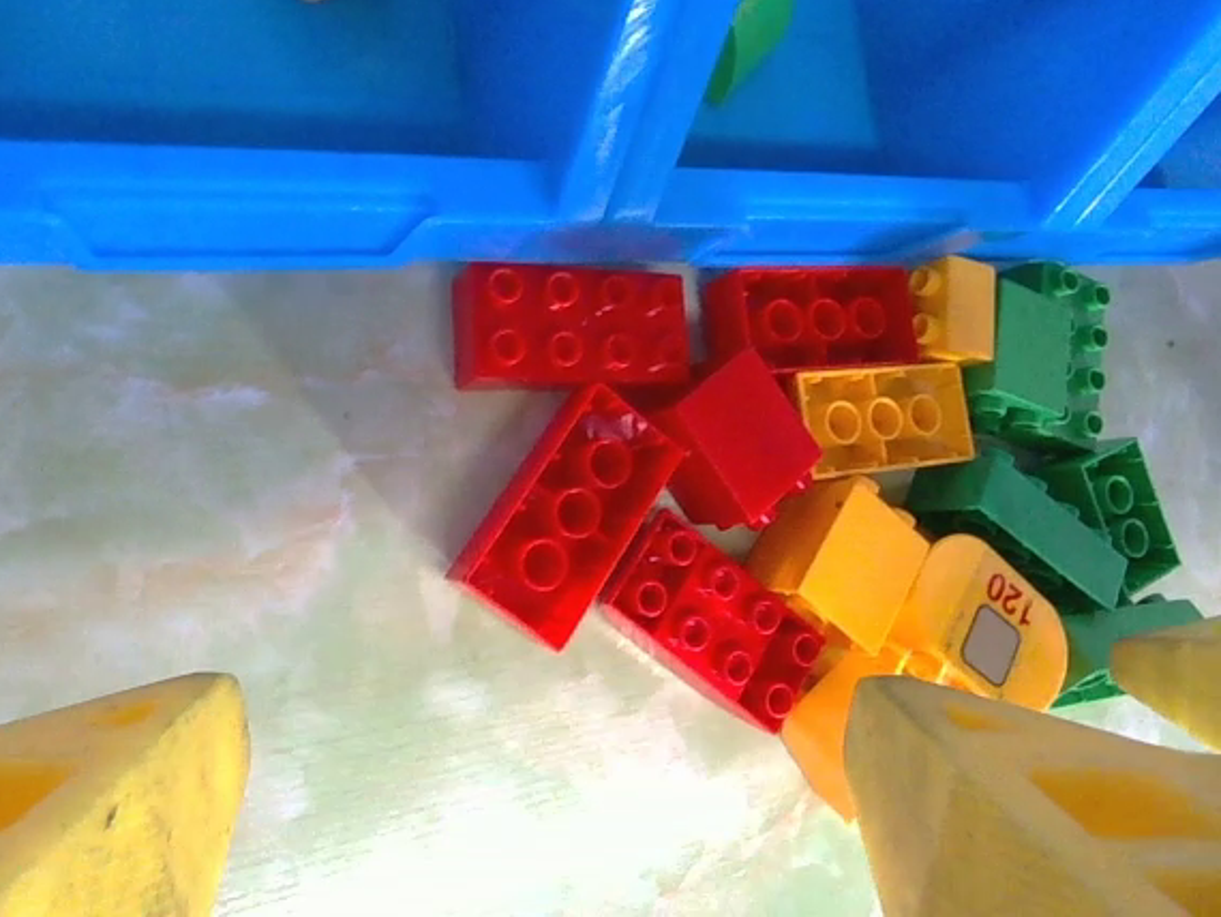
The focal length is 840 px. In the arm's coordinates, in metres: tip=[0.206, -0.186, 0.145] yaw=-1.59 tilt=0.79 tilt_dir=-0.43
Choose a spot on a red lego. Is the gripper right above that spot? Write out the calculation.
Red lego: pixel (543, 553)
Spot straight below the gripper: (355, 611)
Error right in the image ~ 0.044 m
Error up in the image ~ 0.015 m
Image right, in the arm's axes = (cos(yaw), sin(yaw)) = (cos(-1.59), sin(-1.59)) = (-0.019, -1.000)
Image up, in the arm's axes = (-sin(yaw), cos(yaw)) = (1.000, -0.019)
Move = error right * image right + error up * image up = 0.044 * (-0.019, -1.000) + 0.015 * (1.000, -0.019) = (0.014, -0.044) m
Target = tip + move = (0.206, -0.186) + (0.014, -0.044) = (0.220, -0.230) m
Length of the move = sqrt(0.014**2 + (-0.044)**2) = 0.046 m
Lined up (within 0.02 m)? 0.046 >= 0.02, so no
